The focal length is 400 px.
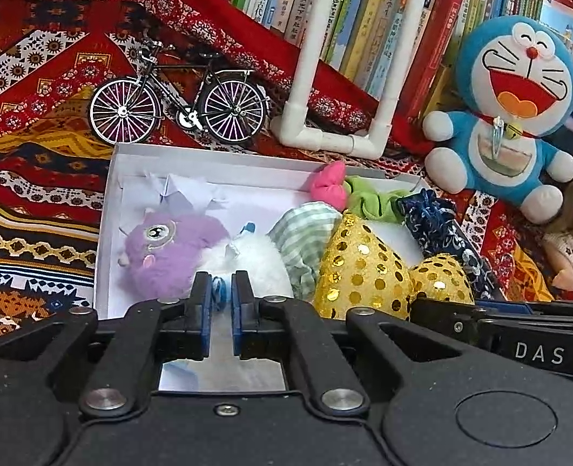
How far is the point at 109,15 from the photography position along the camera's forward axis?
292 millimetres

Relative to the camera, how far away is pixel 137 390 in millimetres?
62

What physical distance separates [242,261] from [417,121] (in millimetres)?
421

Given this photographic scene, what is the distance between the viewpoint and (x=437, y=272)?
0.219m

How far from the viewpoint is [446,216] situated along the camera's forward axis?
10.87 inches

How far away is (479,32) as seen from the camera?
41.2 cm

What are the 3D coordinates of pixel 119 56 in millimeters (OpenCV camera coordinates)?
(-151, -161, 321)

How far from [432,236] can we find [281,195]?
0.138 meters

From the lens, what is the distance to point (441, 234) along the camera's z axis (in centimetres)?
27.1

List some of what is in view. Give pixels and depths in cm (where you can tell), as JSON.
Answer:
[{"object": "white fluffy toy", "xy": [256, 260]}, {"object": "purple plush", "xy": [170, 247], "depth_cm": 22.6}, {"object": "toy bicycle", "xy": [174, 103], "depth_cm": 36.9}, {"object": "green checked pouch", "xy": [304, 231], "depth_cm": 22.1}, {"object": "box", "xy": [116, 190], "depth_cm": 26.4}]

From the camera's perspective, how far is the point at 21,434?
4.5 centimetres

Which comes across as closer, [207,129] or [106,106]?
[106,106]

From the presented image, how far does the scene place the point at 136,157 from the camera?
29.4 centimetres

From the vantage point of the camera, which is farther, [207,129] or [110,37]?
[207,129]

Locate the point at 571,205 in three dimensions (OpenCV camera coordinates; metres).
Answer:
(0.362, -0.021, 0.413)

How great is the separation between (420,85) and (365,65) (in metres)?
0.078

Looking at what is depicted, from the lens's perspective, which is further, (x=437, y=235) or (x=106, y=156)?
(x=106, y=156)

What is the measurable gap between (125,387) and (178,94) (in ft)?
1.214
